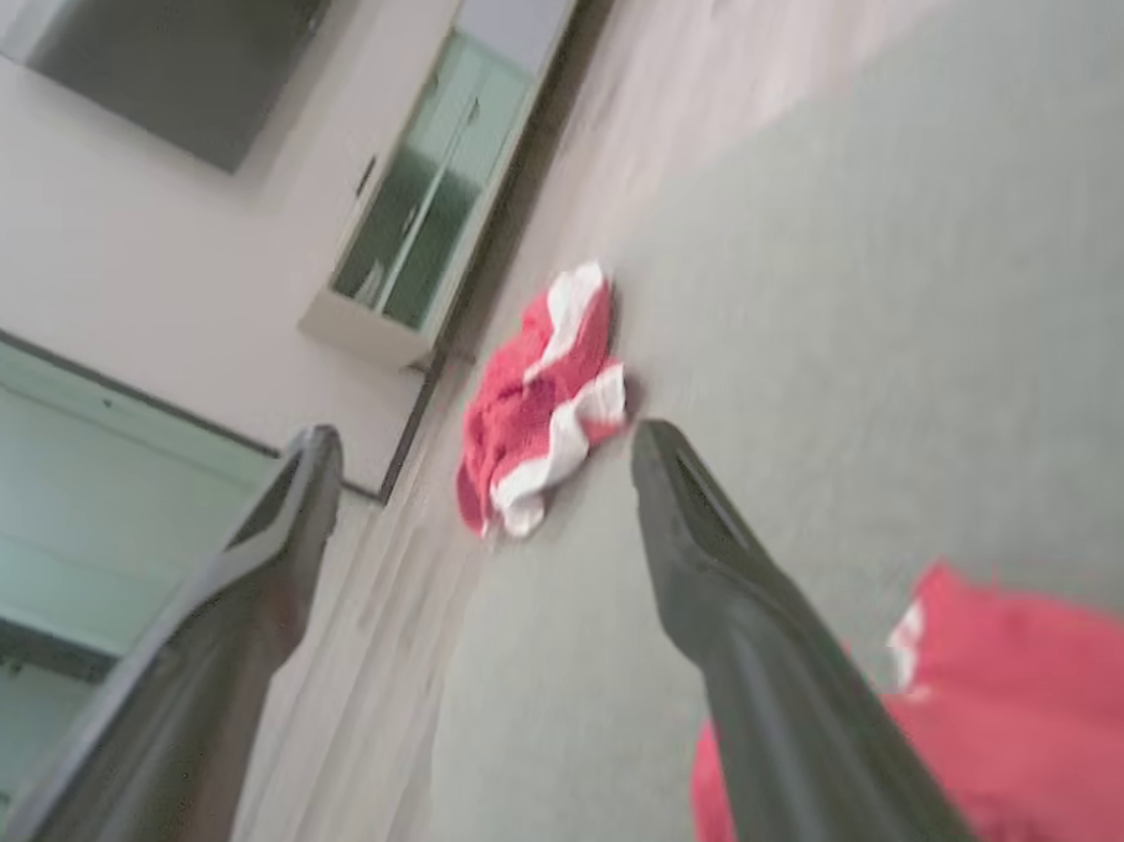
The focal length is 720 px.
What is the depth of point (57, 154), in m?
2.139
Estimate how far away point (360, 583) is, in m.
2.203
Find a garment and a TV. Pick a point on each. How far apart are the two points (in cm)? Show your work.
Garment: at (570, 412), depth ~ 42.0 cm
TV: at (165, 24), depth ~ 222.7 cm
Difference across the image ~ 153.8 cm
Depth difference = 222.7 - 42.0 = 180.7 cm
Total distance = sqrt(difference across the image**2 + depth difference**2) = sqrt(153.8**2 + 180.7**2) = 237.3 cm
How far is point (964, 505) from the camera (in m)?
0.206
